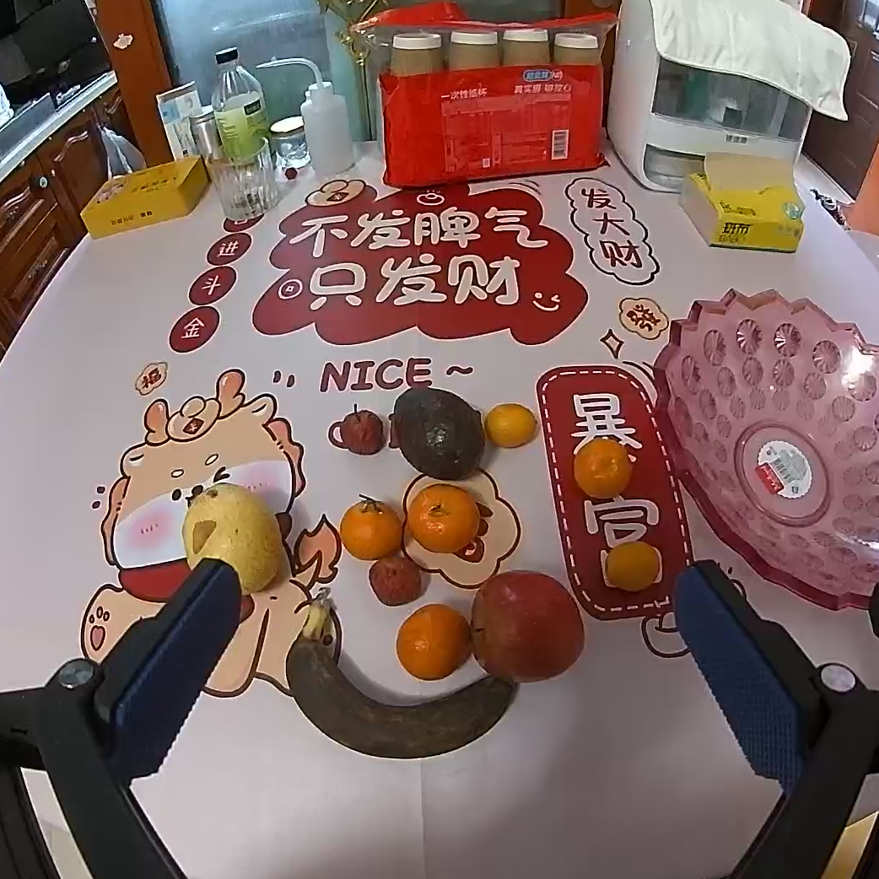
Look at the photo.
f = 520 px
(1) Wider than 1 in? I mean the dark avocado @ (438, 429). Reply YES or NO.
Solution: YES.
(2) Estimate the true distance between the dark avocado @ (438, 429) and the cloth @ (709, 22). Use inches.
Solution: 21.1 in.
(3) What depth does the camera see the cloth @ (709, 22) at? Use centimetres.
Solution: 39.4 cm.
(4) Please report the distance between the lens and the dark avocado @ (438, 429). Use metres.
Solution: 0.338 m.
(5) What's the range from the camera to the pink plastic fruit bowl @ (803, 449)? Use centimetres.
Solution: 36.3 cm.
